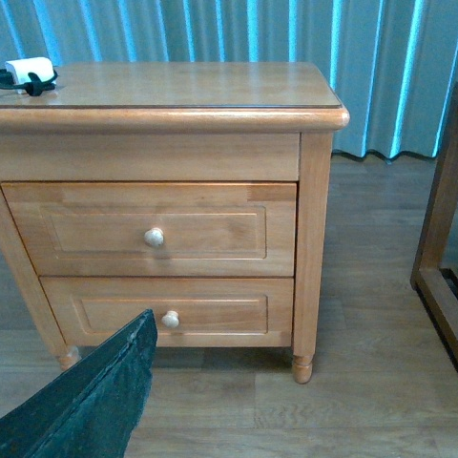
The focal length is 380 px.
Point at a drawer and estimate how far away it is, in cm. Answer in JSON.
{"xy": [228, 229], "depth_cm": 50.2}
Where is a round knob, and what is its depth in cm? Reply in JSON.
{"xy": [171, 319], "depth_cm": 56.8}
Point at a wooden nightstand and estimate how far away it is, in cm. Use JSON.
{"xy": [157, 186], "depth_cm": 46.9}
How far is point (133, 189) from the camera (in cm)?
47.0
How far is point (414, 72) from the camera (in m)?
1.512
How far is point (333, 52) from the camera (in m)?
1.449
